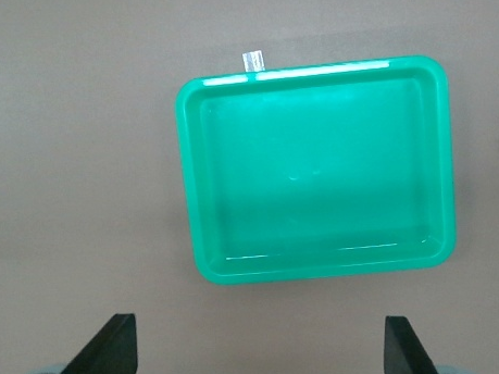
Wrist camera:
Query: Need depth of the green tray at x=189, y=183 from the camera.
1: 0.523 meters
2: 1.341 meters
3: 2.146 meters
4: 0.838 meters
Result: 1
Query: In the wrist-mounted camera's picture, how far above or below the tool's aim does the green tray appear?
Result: 0.009 meters up.
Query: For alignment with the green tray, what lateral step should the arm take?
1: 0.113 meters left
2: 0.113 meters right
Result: 1
